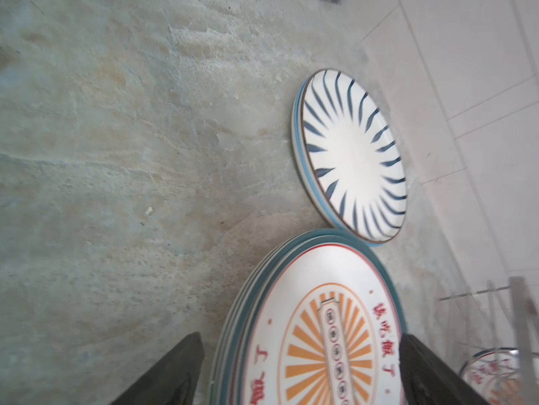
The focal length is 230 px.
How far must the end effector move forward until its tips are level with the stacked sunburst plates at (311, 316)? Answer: Approx. 2.4 in.
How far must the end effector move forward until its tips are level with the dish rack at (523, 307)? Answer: Approx. 5.3 in.
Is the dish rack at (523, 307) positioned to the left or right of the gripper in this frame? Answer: Right.
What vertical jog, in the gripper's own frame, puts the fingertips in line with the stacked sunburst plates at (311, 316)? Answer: 2.1 in down.
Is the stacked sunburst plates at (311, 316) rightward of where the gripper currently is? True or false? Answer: True.
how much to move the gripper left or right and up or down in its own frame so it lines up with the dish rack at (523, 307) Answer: 11.0 in right and 5.1 in down.
